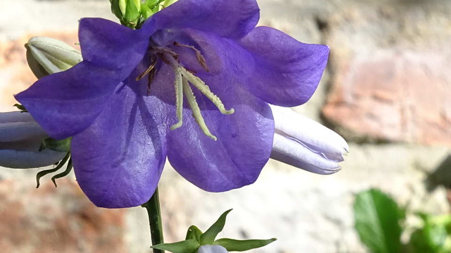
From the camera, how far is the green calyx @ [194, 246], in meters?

0.171 m.

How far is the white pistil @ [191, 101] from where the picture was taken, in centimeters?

16.5 cm.

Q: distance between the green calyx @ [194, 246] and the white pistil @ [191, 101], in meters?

0.031 m.

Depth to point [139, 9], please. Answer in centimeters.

16.3 cm.

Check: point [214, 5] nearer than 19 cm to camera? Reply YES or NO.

YES.

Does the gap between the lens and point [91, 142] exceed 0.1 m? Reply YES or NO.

YES.

